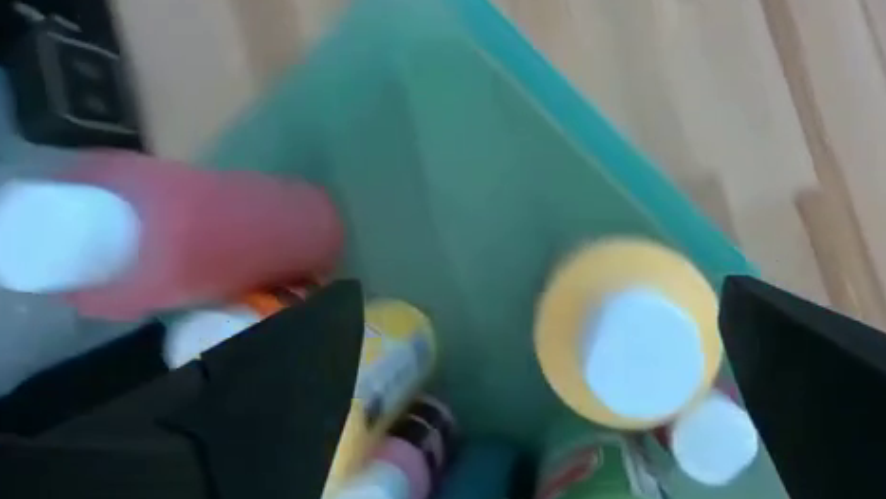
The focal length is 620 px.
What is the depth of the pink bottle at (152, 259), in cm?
18.3
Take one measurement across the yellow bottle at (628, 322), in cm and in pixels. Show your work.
Actual size ≈ 5.0 cm
Edge pixels: (628, 238), (628, 429)
Size in pixels = 429 - 238 = 191 px
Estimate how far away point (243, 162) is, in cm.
31.7
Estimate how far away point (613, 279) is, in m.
0.162
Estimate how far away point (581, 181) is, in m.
0.299
